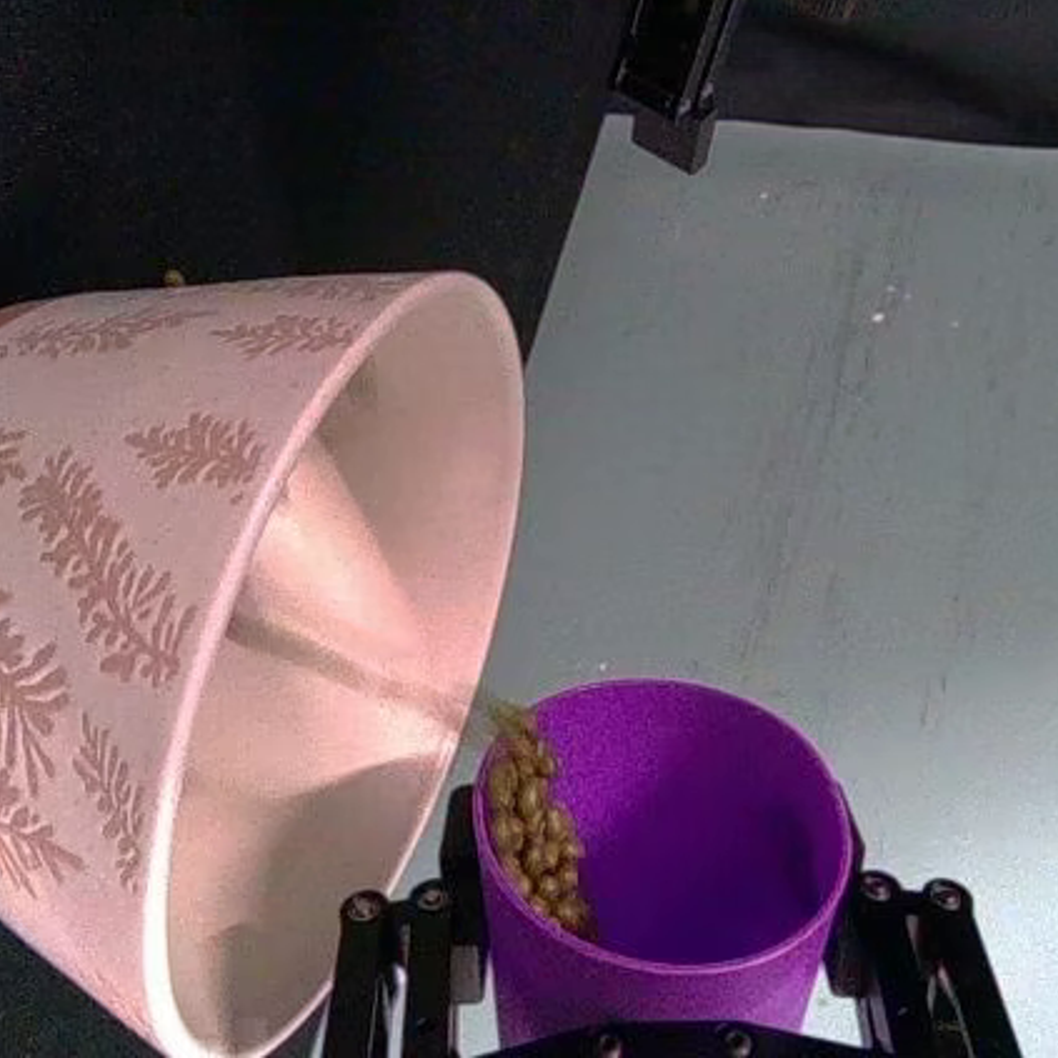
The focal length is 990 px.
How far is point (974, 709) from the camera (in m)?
0.710
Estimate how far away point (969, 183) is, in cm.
81.2
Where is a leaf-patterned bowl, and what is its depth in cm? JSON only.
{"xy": [3, 584], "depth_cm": 12.7}
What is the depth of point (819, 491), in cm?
76.3
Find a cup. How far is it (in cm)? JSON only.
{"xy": [666, 869], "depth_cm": 16.7}
